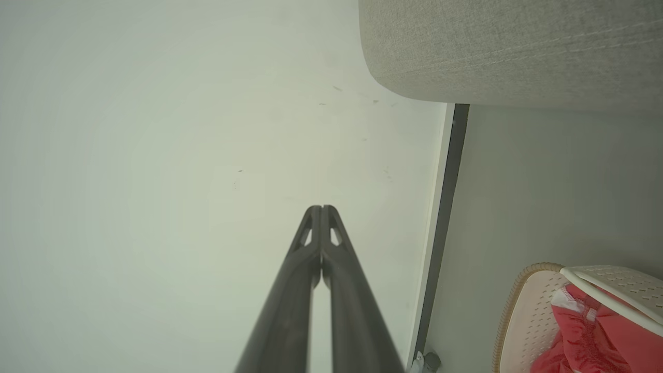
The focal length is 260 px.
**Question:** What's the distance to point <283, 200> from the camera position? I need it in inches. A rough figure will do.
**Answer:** ~26 in

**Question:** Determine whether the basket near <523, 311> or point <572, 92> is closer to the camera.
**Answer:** point <572, 92>

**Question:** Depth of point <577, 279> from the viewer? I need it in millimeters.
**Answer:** ~289 mm

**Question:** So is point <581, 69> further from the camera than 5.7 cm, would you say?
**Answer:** yes

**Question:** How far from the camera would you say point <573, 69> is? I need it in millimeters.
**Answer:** ~139 mm

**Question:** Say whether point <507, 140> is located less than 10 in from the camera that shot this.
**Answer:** no

